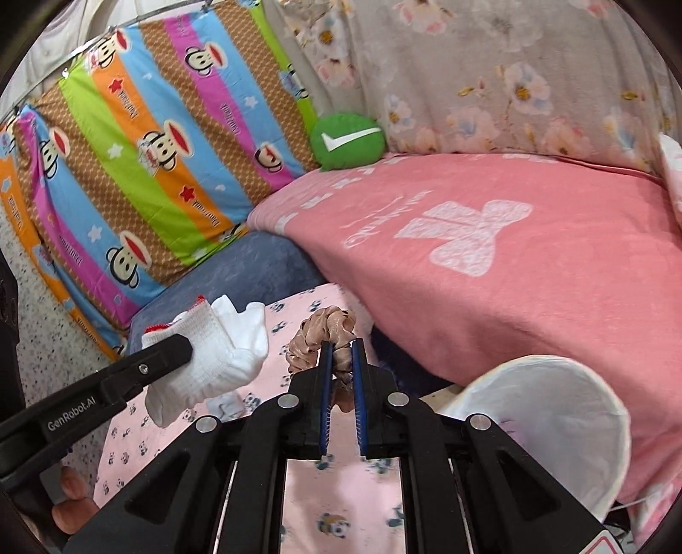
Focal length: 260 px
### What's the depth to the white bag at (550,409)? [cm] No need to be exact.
26

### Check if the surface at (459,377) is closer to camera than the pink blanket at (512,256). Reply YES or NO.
NO

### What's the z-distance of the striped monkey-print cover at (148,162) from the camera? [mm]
697

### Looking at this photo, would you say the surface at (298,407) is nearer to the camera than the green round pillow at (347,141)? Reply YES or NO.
YES

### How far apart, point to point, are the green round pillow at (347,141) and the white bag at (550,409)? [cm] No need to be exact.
121

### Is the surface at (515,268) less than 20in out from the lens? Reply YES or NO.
YES

